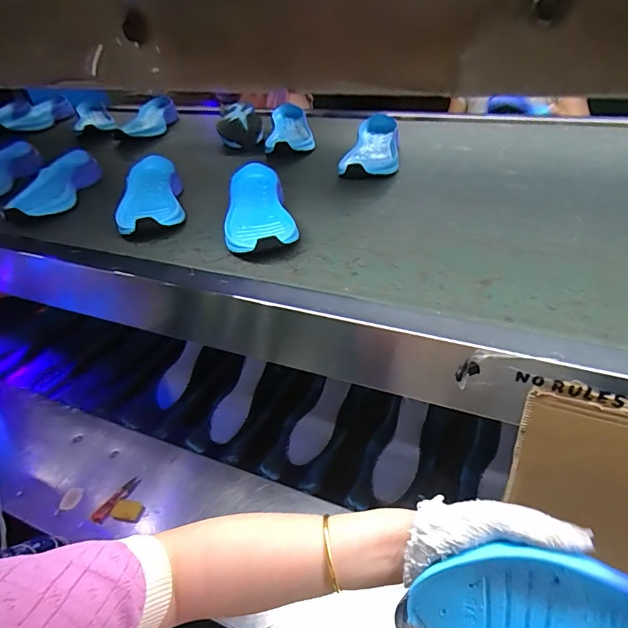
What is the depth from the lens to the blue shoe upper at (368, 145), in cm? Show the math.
Edges: (375, 113), (375, 177)
Physical span across the view ≈ 11.9 cm
Apparent span = 177 - 113 = 64 px
Focal length ≈ 430 px
Distance from the camera = focal length × physical span / apparent span = 430 × 11.9 / 64 = 80.0 cm
